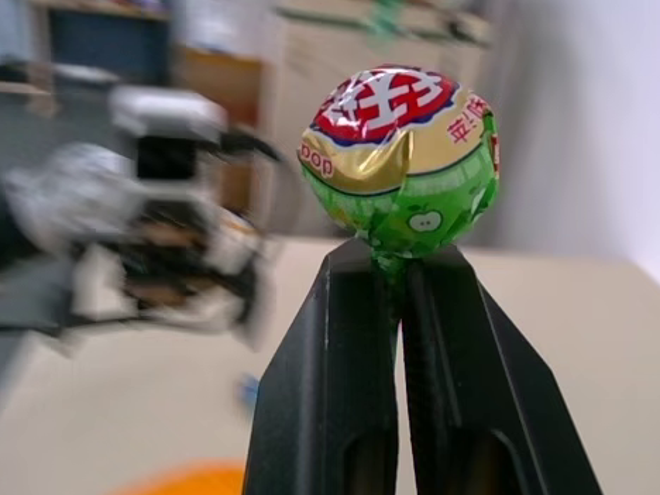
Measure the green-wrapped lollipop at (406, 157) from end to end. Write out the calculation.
Real size ≈ 2.8 cm
Edge pixels: (333, 90), (474, 220)
Apparent size = √((474 − 333)² + (220 − 90)²) = 192 px
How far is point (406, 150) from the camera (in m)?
0.07
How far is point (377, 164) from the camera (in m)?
0.07
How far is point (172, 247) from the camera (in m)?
0.31
